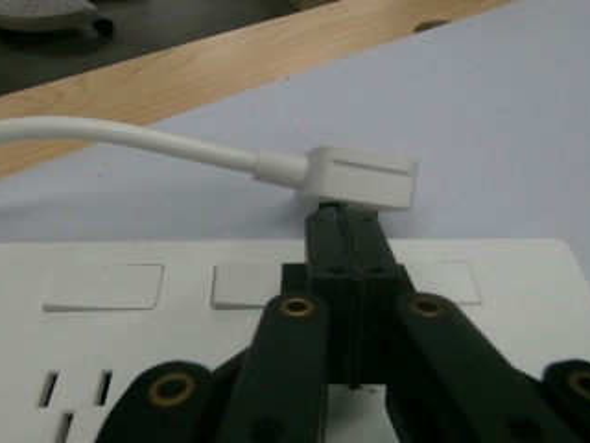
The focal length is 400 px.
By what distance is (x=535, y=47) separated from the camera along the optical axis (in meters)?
0.241

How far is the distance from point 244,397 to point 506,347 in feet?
0.261

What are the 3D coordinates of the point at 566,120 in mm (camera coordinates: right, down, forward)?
(136, -50, 198)

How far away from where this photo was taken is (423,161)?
7.01 inches

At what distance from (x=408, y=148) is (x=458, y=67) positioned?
79 mm

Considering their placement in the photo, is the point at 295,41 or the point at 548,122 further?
the point at 295,41

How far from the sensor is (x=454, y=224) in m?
0.157

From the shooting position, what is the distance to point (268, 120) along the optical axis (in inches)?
7.52

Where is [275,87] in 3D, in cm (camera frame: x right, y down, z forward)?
(-1.0, -6.9, 20.7)

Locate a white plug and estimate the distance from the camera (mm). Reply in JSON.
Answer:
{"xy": [362, 176], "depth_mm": 125}

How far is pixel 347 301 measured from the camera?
0.253ft

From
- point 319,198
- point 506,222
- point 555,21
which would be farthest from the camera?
point 555,21

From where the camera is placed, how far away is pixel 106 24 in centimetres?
142.3

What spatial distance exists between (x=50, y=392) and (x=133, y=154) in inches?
4.29

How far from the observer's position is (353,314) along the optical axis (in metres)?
0.077

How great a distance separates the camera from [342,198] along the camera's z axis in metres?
0.124

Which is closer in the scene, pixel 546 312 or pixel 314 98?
pixel 546 312
